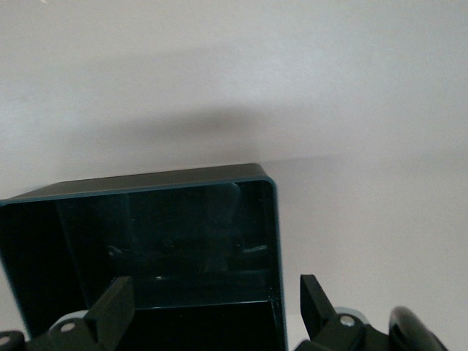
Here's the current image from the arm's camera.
Operator: Along the gripper's forward direction, how far do the fingertips have left to the box at (146, 240)? I need it in cm. Round it. Just the number.
Robot: 26
Operator: gripper to the box at (146, 240): go left or go right?
Robot: left
